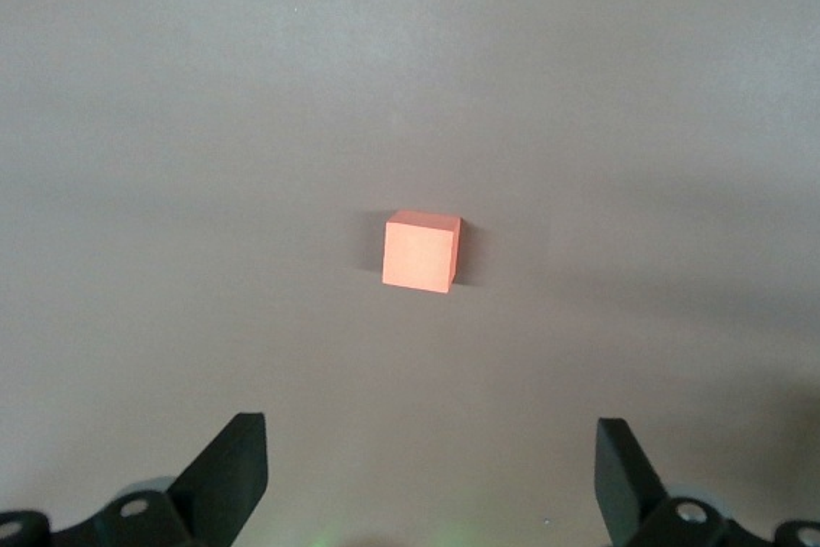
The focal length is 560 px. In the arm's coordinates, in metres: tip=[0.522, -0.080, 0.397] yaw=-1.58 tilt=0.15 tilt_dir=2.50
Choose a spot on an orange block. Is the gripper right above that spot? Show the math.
Orange block: at (423, 242)
Where the gripper would land: (493, 211)
Error right in the image ~ -0.061 m
Error up in the image ~ -0.018 m
Image right, in the arm's axes = (cos(yaw), sin(yaw)) = (cos(-1.58), sin(-1.58)) = (-0.009, -1.000)
Image up, in the arm's axes = (-sin(yaw), cos(yaw)) = (1.000, -0.009)
Move = error right * image right + error up * image up = -0.061 * (-0.009, -1.000) + (-0.018) * (1.000, -0.009) = (-0.017, 0.061) m
Target = tip + move = (0.522, -0.080) + (-0.017, 0.061) = (0.505, -0.019) m
Distance to move = sqrt((-0.017)**2 + 0.061**2) = 0.063 m
Lined up (within 0.02 m)? 0.063 >= 0.02, so no
